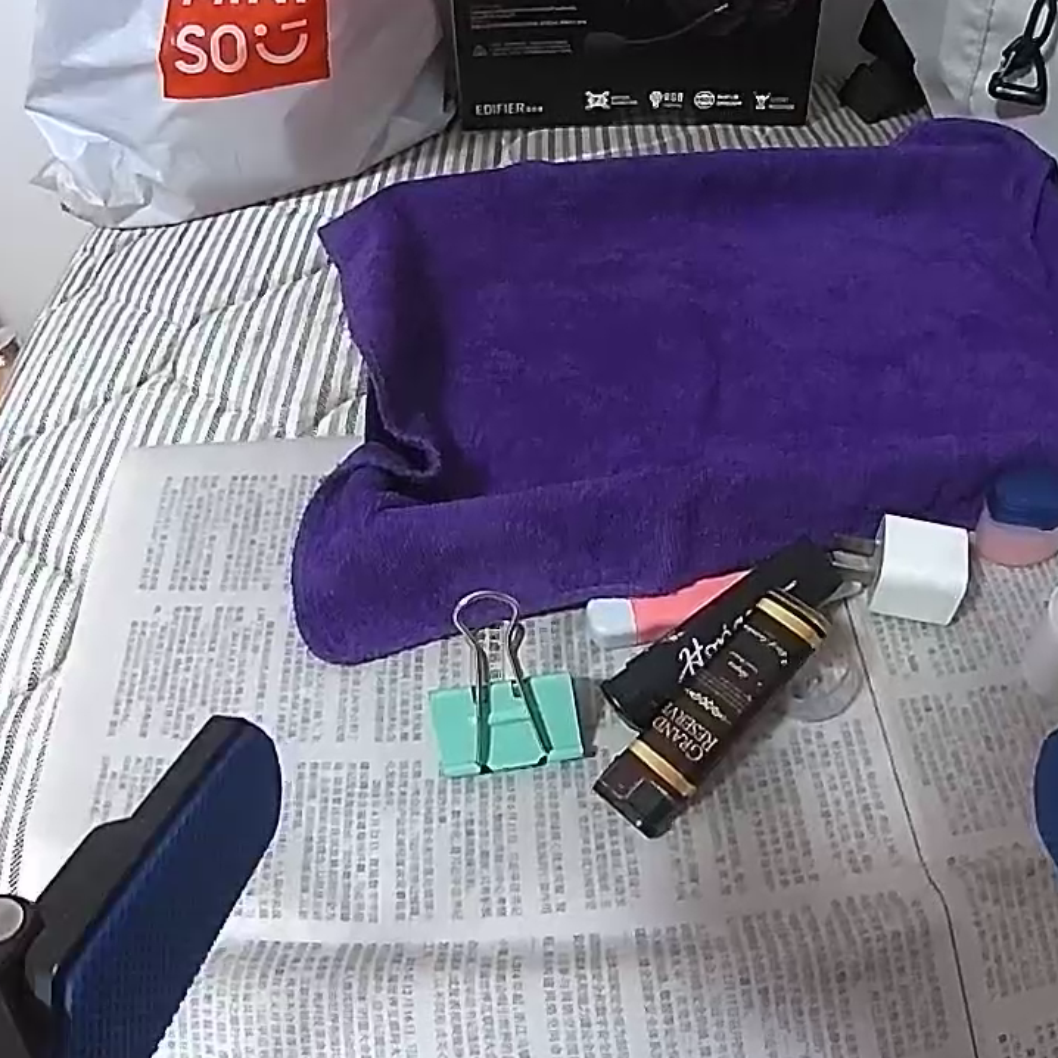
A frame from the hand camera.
If pixels are streamed from the bottom row upward, does the newspaper at pixel (528,992) arrive before the charger at pixel (923,568)?
Answer:
yes
In Hebrew reading order, which of the tube at pixel (716,697) or the newspaper at pixel (528,992) would be read first?
Answer:
the tube
If the photo were rotated 180 degrees, which side of the tube at pixel (716,697) would the newspaper at pixel (528,992) be on, left or right?
Answer:
right
Compared with the newspaper at pixel (528,992), does the charger at pixel (923,568) have more room between it and the photo's top edge?
Answer:
no
